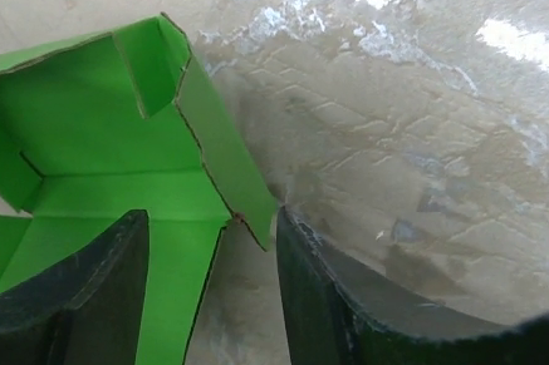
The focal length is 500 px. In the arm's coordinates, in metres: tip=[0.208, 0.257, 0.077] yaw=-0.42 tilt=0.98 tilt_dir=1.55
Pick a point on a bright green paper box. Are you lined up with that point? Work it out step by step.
Bright green paper box: pixel (86, 129)
Spot straight below the gripper: (253, 209)
Error right in the picture ≈ -0.086 m
Error up in the picture ≈ 0.032 m
Picture right, in the arm's axes = (cos(yaw), sin(yaw)) = (cos(-0.42), sin(-0.42)) = (0.913, -0.408)
Picture up, in the arm's axes = (-sin(yaw), cos(yaw)) = (0.408, 0.913)
Move = error right × picture right + error up × picture up = -0.086 × (0.913, -0.408) + 0.032 × (0.408, 0.913) = (-0.065, 0.064) m
Target = tip + move = (0.208, 0.257) + (-0.065, 0.064) = (0.143, 0.321) m
Distance to move = √((-0.065)² + 0.064²) = 0.091 m
Lined up (within 0.02 m)? 0.091 ≥ 0.02, so no
